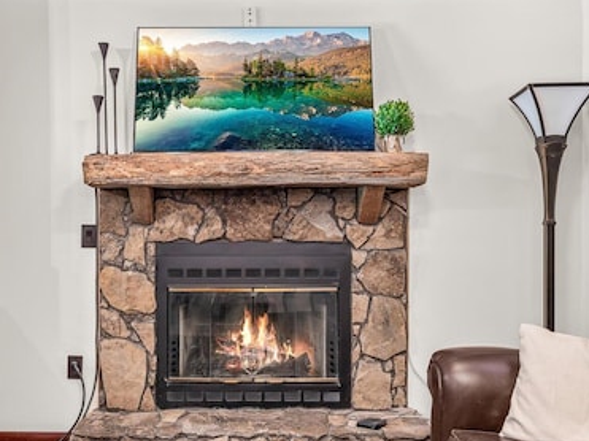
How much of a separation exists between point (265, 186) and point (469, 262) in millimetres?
1158

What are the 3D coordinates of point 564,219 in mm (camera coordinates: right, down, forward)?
(1412, -3, 3576)

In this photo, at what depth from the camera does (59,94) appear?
11.1 feet

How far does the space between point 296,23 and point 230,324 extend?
162cm

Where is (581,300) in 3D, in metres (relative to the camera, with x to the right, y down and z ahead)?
(1.50, 0.42, 3.56)

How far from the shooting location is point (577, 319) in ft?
11.7

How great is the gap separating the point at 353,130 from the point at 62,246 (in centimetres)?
163

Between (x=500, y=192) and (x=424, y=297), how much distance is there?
68 cm

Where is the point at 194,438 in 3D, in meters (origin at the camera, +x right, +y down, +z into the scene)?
(-0.46, 1.00, 2.95)

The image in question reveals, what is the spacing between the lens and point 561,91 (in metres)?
3.07

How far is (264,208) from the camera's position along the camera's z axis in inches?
133

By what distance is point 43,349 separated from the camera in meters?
3.36

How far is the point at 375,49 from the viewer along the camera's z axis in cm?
350

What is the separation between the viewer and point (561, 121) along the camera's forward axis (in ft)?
10.2

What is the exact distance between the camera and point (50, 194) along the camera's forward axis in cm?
337

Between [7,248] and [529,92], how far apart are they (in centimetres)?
270

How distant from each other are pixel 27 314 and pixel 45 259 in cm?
31

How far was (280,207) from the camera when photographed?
3397mm
